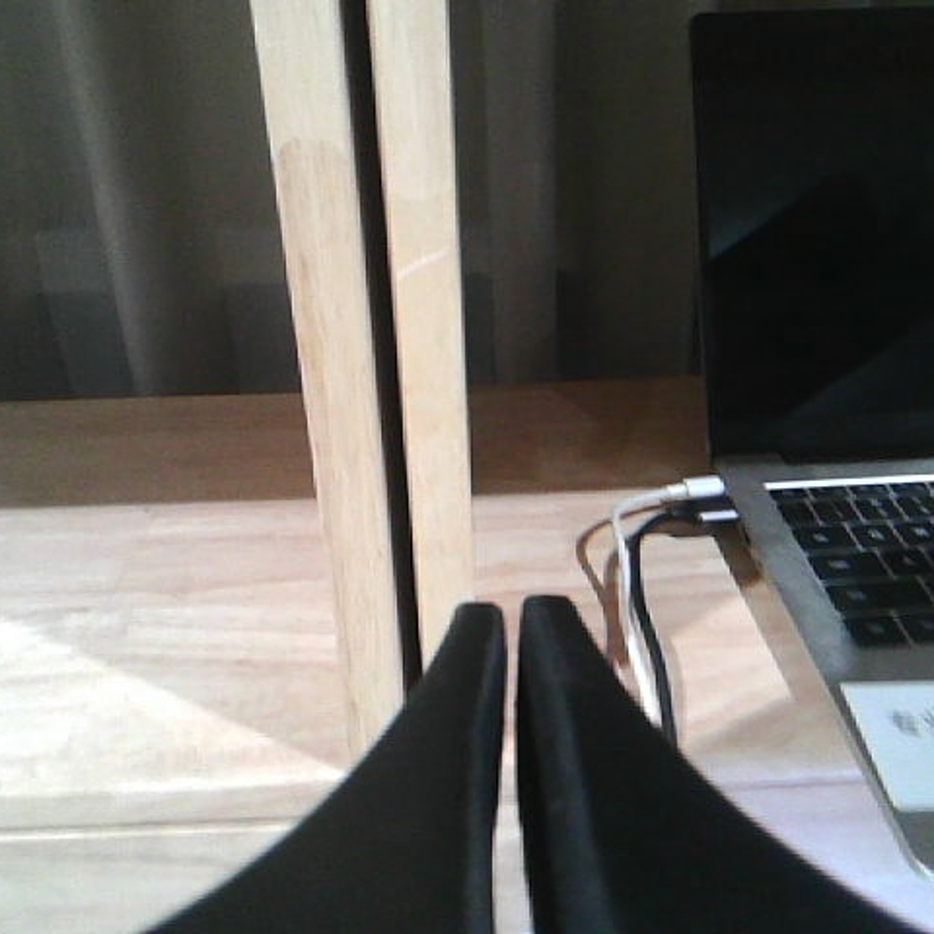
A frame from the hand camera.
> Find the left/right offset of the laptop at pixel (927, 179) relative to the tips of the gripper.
From here, 20.3 centimetres right.
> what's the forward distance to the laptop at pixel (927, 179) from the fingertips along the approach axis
Around 37.0 centimetres forward.
